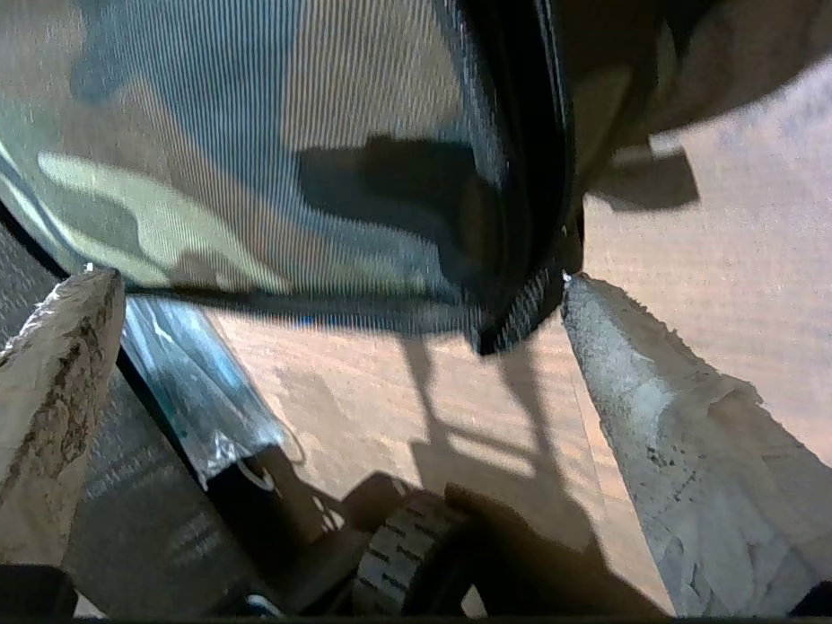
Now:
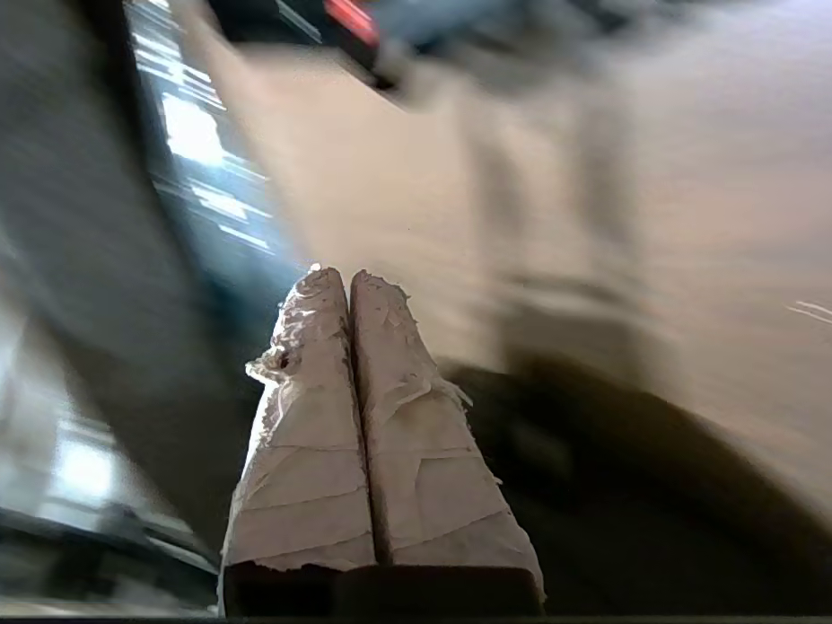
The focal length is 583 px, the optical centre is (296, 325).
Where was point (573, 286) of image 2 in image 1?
[497, 443]
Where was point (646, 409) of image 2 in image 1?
[585, 571]
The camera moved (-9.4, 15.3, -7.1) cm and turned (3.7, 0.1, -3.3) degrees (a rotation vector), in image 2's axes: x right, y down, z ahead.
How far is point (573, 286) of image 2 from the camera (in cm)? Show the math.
In image 1: (497, 443)
Lens distortion: small
With the camera's turn undone = (497, 443) rotated by (-3.7, -0.1, 3.3) degrees = (491, 494)
Disparity in y = 494 - 286 = 208 px
Pixels from centre = 494 - 325 = 169 px
Depth = (focal length * move down - pixels from centre * move ahead) / disparity = (583 * 15.3 - 169 * (-7.1)) / 208 = (8919.9 - (-1199.9)) / 208 = 10119.8 / 208 = 48.7 cm
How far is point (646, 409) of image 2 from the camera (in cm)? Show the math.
In image 1: (585, 571)
Lens distortion: small
With the camera's turn undone = (585, 571) rotated by (-3.7, -0.1, 3.3) degrees = (577, 633)
Disparity in y = 633 - 409 = 224 px
Pixels from centre = 633 - 325 = 308 px
Depth = (focal length * move down - pixels from centre * move ahead) / disparity = (583 * 15.3 - 308 * (-7.1)) / 224 = (8919.9 - (-2186.8)) / 224 = 11106.7 / 224 = 49.6 cm
